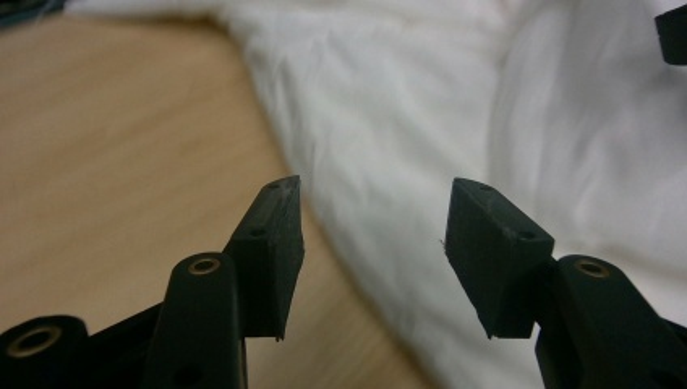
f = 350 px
<question>Please report the distance between the lens and the spot at pixel (332, 323). Reply in plain English.</question>
<answer>Maybe 168 millimetres.</answer>
<question>Please report the distance between the lens and the spot at pixel (89, 303). Reply in plain English.</question>
<answer>Maybe 176 millimetres.</answer>
<question>Please report the distance between the lens and the spot at pixel (146, 200). Reply in plain English.</question>
<answer>Maybe 212 millimetres.</answer>
<question>Please report the distance between the lens and the spot at pixel (156, 136). Reply in plain English.</question>
<answer>Maybe 242 millimetres.</answer>
<question>Please report the distance between the lens and the spot at pixel (563, 286). Reply in plain English.</question>
<answer>Maybe 66 millimetres.</answer>
<question>Please report the distance between the lens and the spot at pixel (209, 67). Reply in plain English.</question>
<answer>Maybe 284 millimetres.</answer>
